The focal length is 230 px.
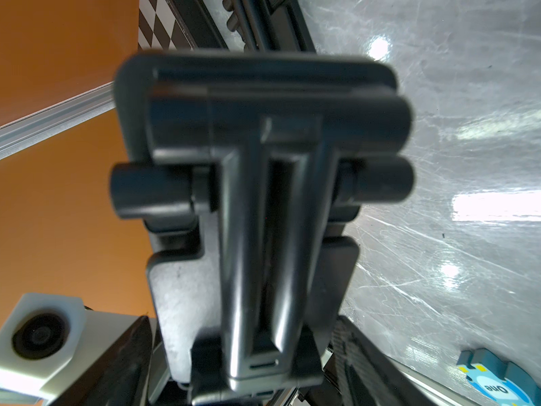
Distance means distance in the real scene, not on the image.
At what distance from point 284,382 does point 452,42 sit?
0.669ft

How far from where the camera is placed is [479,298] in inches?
9.84

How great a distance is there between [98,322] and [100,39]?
511mm

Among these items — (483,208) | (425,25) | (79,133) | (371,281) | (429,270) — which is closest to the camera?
(425,25)

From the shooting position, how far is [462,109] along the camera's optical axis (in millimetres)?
175

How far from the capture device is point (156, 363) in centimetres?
10.7

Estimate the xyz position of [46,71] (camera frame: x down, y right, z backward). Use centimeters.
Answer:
(-23.3, -42.7, -37.6)

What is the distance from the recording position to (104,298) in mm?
552

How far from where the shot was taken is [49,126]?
18.80 inches

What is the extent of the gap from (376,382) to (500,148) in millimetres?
180

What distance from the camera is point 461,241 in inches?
8.99

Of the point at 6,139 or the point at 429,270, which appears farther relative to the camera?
the point at 6,139

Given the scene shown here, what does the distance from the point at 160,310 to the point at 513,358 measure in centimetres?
35.4

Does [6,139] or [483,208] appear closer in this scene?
[483,208]

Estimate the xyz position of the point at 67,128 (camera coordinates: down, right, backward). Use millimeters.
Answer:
(-176, -516, -510)

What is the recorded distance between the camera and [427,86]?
18.0cm

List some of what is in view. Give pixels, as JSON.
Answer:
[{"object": "black folded phone stand", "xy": [262, 210]}]

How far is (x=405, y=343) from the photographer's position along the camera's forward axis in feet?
1.243
